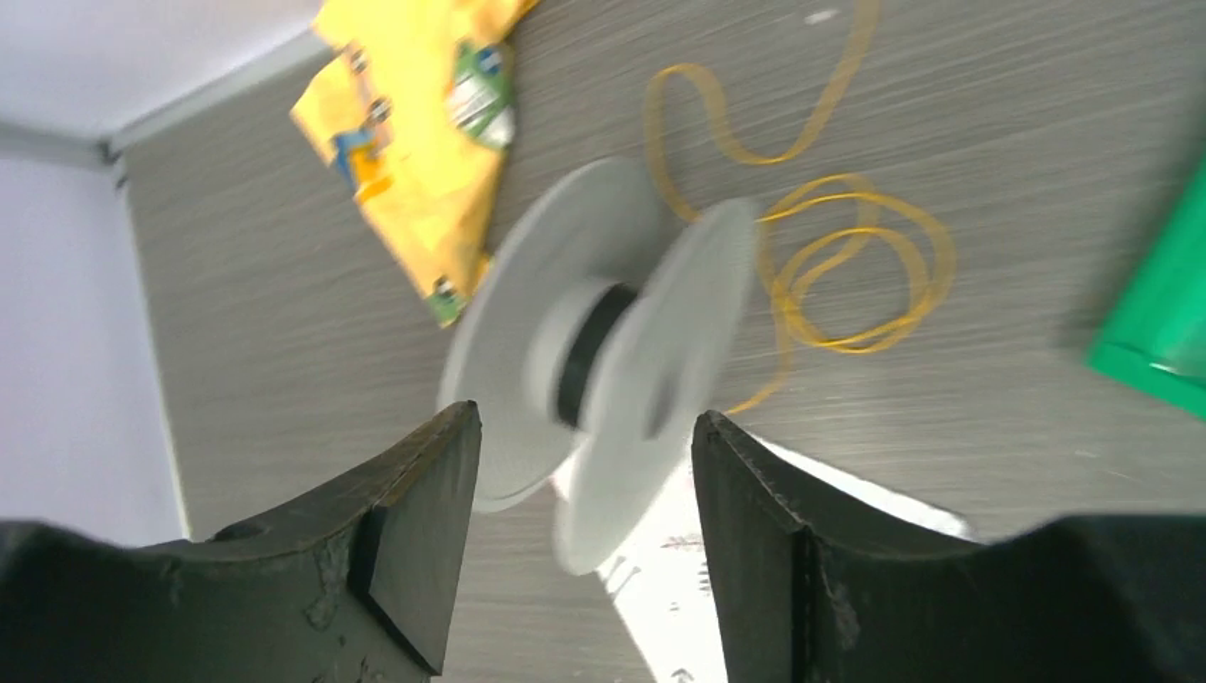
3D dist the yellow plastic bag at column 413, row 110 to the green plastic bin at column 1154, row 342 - 0.47 metres.
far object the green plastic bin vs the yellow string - The yellow string.
